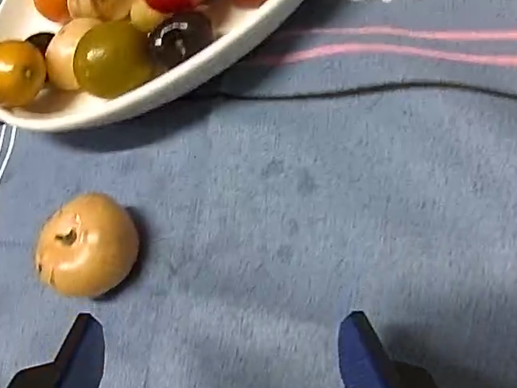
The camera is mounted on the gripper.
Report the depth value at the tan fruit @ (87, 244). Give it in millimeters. about 188 millimetres
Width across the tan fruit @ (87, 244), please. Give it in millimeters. about 46 millimetres
